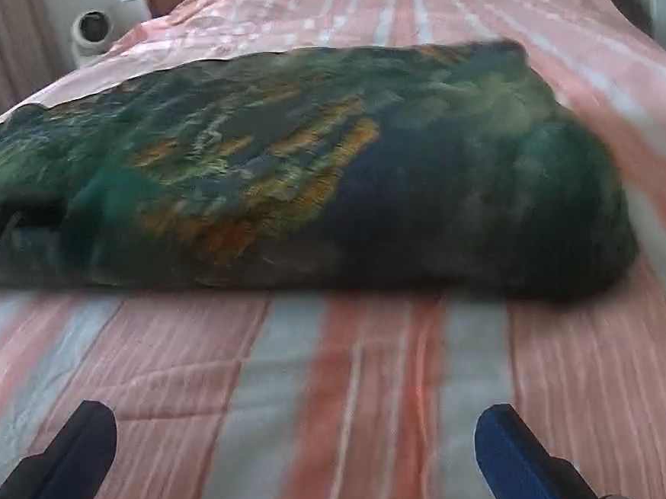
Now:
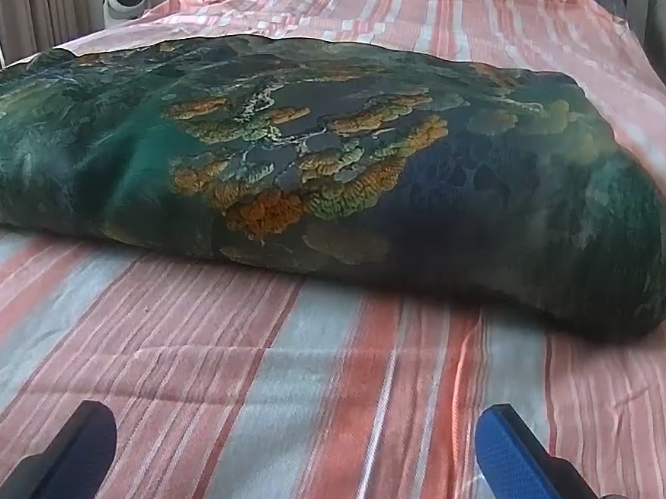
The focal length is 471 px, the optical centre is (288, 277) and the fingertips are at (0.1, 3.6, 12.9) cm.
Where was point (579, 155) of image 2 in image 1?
[509, 128]
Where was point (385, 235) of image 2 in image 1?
[333, 242]
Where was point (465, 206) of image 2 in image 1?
[399, 203]
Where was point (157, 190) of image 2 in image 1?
[129, 235]
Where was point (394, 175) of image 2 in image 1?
[331, 185]
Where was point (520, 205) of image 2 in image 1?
[452, 191]
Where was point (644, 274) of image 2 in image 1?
[589, 232]
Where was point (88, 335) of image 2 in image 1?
[91, 371]
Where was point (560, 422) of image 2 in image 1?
[525, 385]
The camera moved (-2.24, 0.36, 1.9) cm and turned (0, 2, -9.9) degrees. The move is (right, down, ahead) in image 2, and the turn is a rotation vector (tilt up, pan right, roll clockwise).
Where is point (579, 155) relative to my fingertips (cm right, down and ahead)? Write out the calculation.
In image 1: (509, 128)
Lens distortion: too large to triangulate
Depth by eye ≈ 17.0 cm
Right of the camera ≈ 12.5 cm
Down from the camera ≈ -5.3 cm
Offset = (right, down, depth) - fingertips = (12.5, -5.3, 17.0) - (0.1, 3.6, 12.9) = (12.4, -8.9, 4.1) cm
Between the fingers? no
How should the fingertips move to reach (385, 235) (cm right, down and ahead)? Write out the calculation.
In image 1: (333, 242)
Lens distortion: small
Without the rotation = (333, 242) rotated by (0, -2, 9.9) degrees = (322, 249)
Disparity in x = 322 - 385 = -63 px
Pixels from centre = 322 - 288 = 34 px
Depth = (focal length * move right - pixels from centre * move ahead) / disparity = (471 * (-2.24) - 34 * 1.9) / (-63) = (-1055.04 - 64.6) / (-63) = -1119.64 / (-63) = 17.8 cm
Right of the camera = (x - centre x) * depth / focal length = (385 - 288) * 17.8 / 471 = 3.7 cm
Down from the camera = (y - centre y) * depth / focal length = (235 - 277) * 17.8 / 471 = -1.6 cm
Offset = (right, down, depth) - fingertips = (3.7, -1.6, 17.8) - (0.1, 3.6, 12.9) = (3.6, -5.2, 4.9) cm
Between the fingers? no
